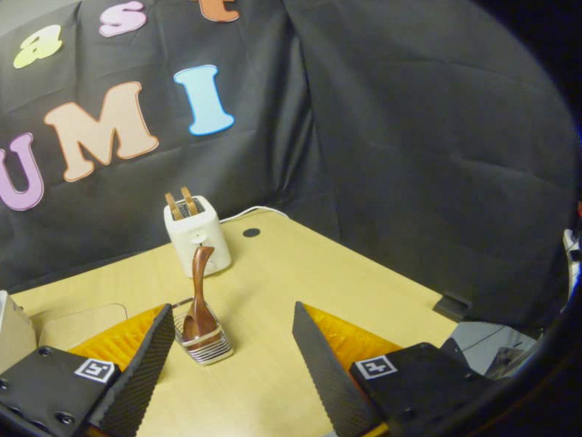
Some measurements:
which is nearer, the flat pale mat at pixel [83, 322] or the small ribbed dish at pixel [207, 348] small ribbed dish
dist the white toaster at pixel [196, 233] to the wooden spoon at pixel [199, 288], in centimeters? 19.5
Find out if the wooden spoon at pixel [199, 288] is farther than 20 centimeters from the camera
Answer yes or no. Yes
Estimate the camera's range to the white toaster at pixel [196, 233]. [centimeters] 49.6
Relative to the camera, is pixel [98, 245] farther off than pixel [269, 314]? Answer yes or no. Yes
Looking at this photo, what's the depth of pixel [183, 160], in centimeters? 75.3
